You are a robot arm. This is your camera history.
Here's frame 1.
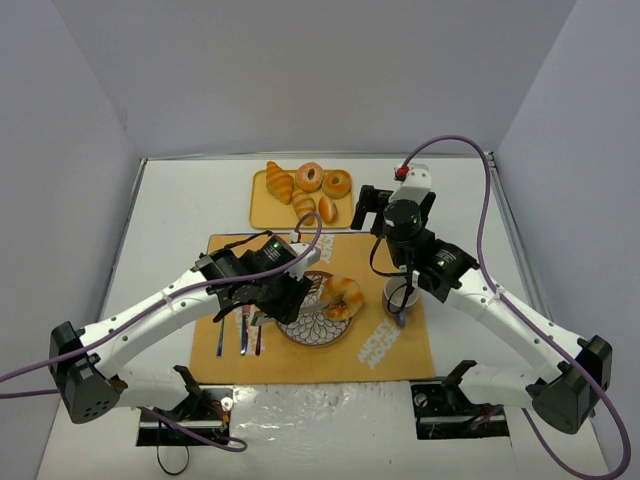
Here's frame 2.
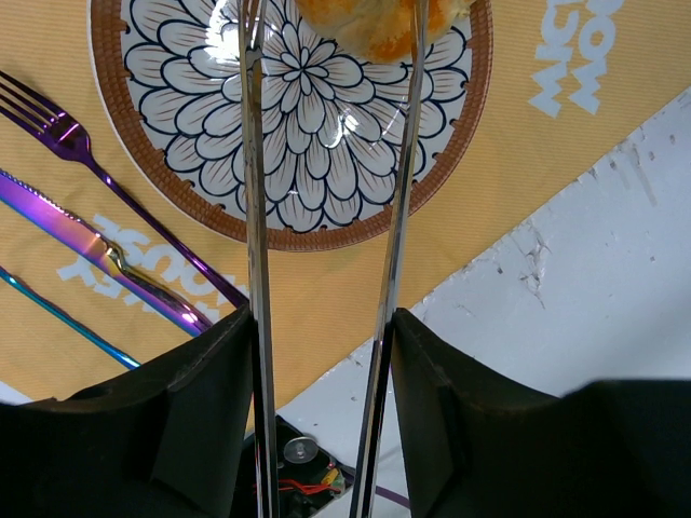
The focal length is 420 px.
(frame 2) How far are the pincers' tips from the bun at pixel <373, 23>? 5.9 inches
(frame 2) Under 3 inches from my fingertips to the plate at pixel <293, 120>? no
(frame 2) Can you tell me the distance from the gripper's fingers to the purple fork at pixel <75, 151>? 7.8 inches
